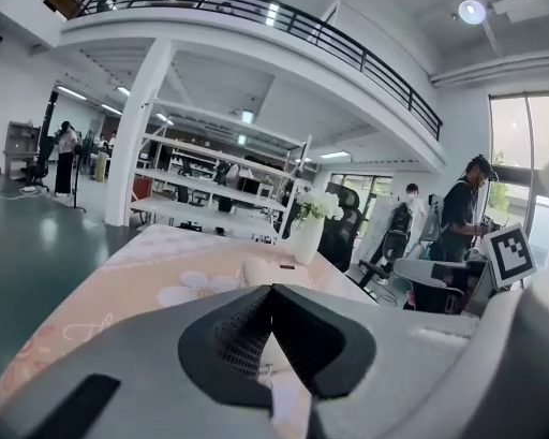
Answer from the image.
**Question:** Who is nearer to the camera, the point @ (271,273) or the surface at (272,105)?
**Answer:** The point @ (271,273).

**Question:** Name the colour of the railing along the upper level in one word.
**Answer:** Black

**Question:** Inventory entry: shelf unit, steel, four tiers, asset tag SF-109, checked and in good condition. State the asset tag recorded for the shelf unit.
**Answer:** SF-109

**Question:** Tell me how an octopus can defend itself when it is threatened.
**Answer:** An octopus can release a cloud of ink to confuse a predator while it escapes.

**Question:** The surface at (175,269) is how far from the camera? Report lengths in feet.
**Answer:** 1.1 feet.

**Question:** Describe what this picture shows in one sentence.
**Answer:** A wide-angle view from a gripper shows a table with a pink floral cloth and a vase of flowers in a large white workspace, with shelves, chairs and several people in the background.

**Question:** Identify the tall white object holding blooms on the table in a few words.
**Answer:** A vase of flowers

